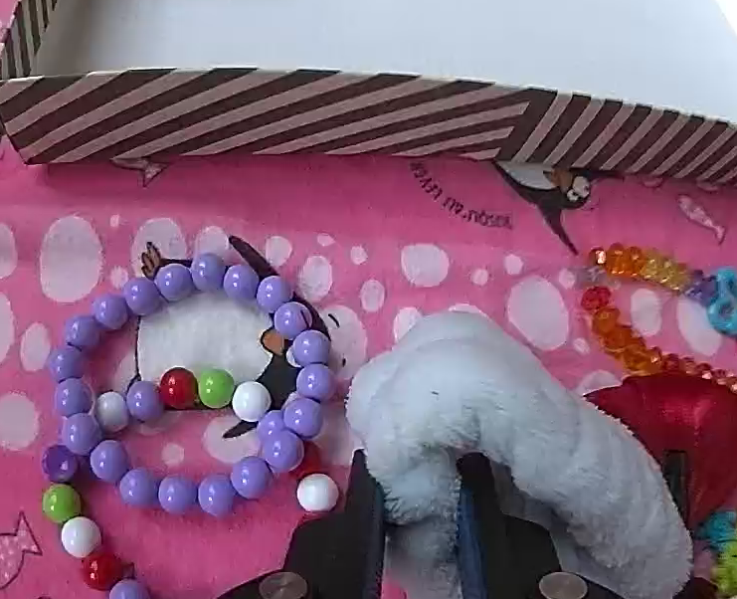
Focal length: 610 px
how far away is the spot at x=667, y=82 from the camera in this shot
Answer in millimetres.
approx. 232 millimetres

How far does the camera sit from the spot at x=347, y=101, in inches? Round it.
approx. 6 inches

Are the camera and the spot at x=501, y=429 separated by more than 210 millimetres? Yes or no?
no

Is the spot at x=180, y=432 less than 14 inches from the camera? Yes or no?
yes

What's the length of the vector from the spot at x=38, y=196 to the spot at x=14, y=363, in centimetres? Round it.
approx. 5 centimetres

